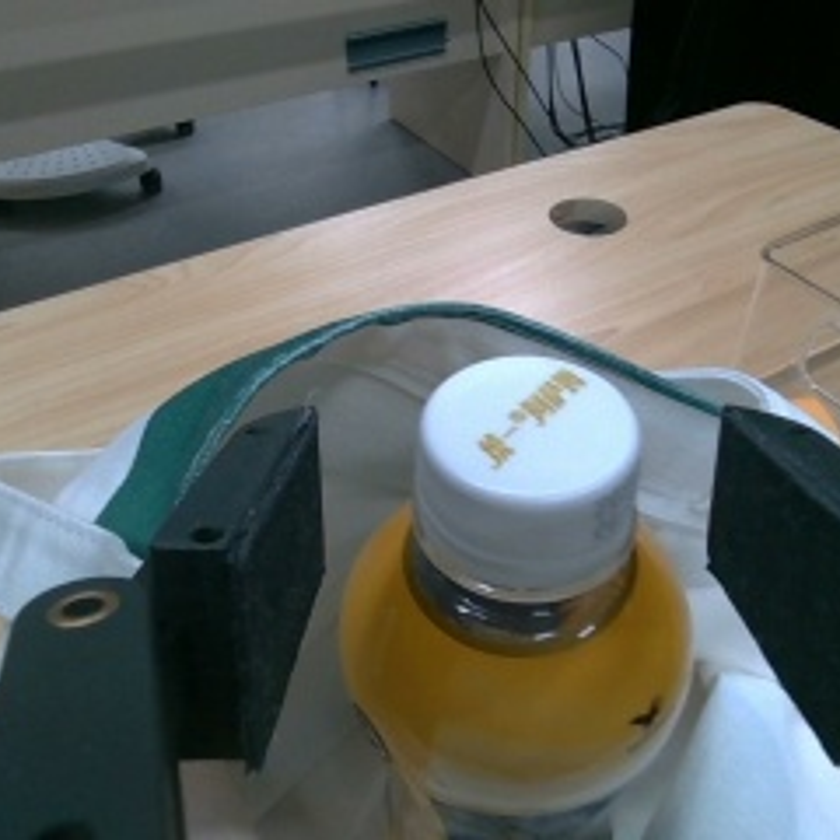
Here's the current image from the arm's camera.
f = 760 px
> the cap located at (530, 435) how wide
2.8 cm
